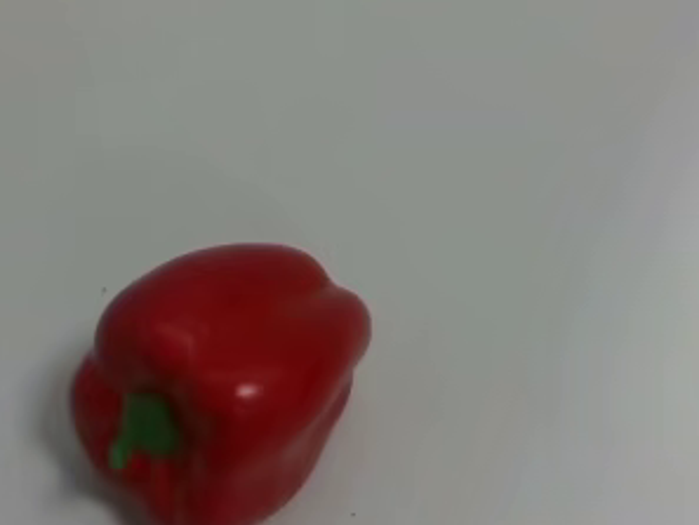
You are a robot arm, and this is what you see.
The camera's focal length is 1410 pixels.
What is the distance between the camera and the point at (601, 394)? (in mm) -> That's 468 millimetres.
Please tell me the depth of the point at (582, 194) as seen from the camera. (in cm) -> About 52.9 centimetres.
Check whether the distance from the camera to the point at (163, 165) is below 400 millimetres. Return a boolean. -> False
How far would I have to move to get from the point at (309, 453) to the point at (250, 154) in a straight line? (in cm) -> Just about 14.8 centimetres.
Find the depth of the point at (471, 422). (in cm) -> Close to 45.6 centimetres.
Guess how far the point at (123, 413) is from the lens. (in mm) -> Somewhere near 400 millimetres.
